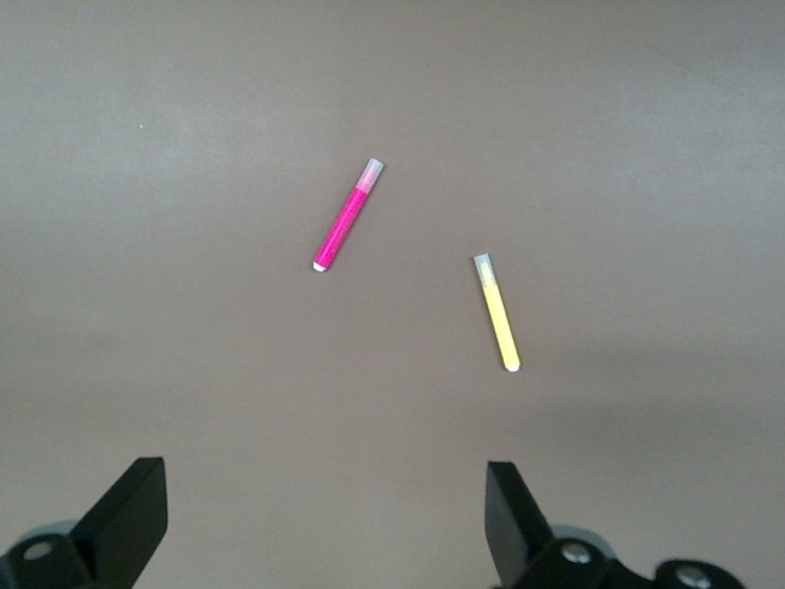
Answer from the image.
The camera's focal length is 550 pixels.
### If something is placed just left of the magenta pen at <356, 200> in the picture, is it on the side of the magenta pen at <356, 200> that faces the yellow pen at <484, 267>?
no

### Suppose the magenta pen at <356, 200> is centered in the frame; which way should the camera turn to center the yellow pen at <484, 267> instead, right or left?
right

